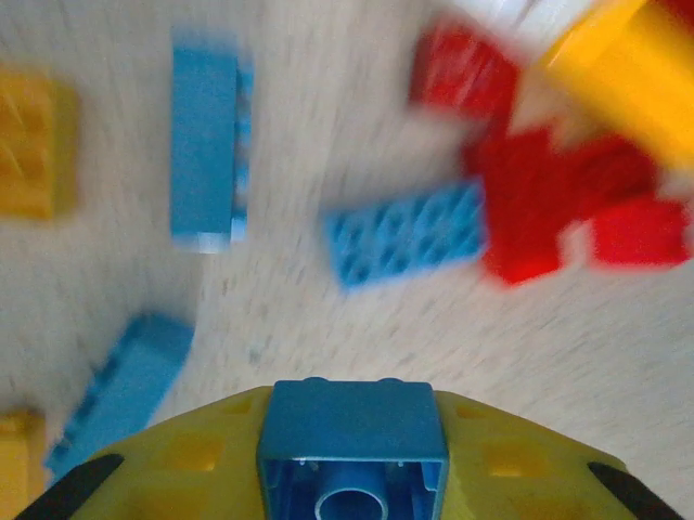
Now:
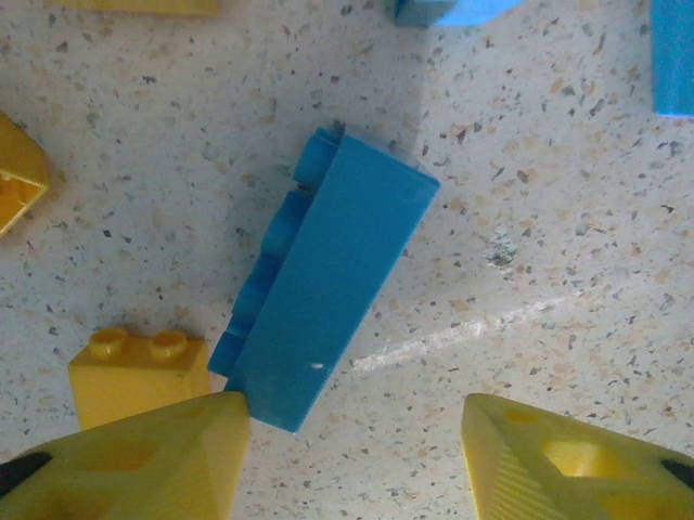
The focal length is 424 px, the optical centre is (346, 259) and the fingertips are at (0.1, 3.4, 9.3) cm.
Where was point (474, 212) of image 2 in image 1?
[235, 331]
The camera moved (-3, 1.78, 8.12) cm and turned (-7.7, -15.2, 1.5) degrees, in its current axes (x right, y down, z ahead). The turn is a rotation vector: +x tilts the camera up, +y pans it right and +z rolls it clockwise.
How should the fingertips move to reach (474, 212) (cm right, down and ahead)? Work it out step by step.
Same point in image 1: (235, 331)
Lens distortion: small
With the camera's turn undone = (235, 331) rotated by (7.7, 15.2, -1.5) degrees = (352, 273)
Shift in x = 352 - 474 = -122 px
Pixels from centre = 352 - 346 = 6 px
Depth = (focal length * move right - pixels from centre * move ahead) / shift = (424 * (-3) - 6 * 8.12) / (-122) = (-1272 - 48.72) / (-122) = -1320.72 / (-122) = 10.8 cm
Right of the camera = (x - centre x) * depth / focal length = (474 - 346) * 10.8 / 424 = 3.3 cm
Down from the camera = (y - centre y) * depth / focal length = (212 - 259) * 10.8 / 424 = -1.2 cm
From the fingertips = (right, down, depth) - fingertips = (3.3, -1.2, 10.8) - (0.1, 3.4, 9.3) = (3.2, -4.6, 1.5) cm
Is that point where the fingertips would close? no
